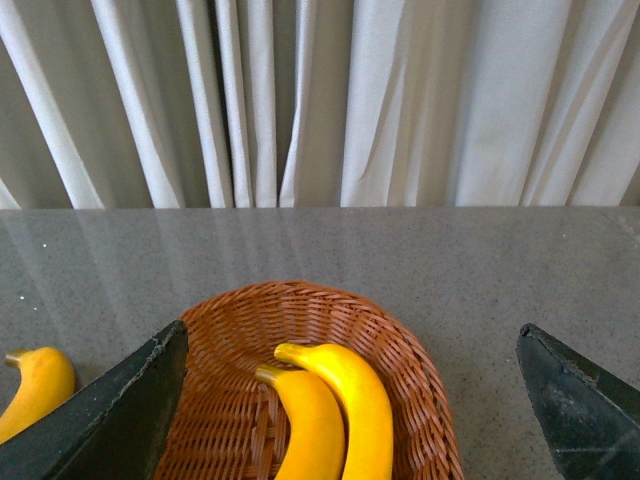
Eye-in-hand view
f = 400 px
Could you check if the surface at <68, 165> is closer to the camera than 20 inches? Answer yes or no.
no
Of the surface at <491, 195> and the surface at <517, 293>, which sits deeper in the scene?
Looks like the surface at <491, 195>.
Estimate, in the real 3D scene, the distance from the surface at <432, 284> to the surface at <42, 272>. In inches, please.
Estimated: 19.6 inches.
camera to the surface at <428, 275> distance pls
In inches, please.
19.6 inches.
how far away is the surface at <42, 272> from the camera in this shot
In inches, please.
It's about 20.2 inches away.
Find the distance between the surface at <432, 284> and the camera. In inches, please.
Somewhere near 19.0 inches.
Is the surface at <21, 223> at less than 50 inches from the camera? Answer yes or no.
yes
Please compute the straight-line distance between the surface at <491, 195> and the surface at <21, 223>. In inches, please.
29.1 inches or so.
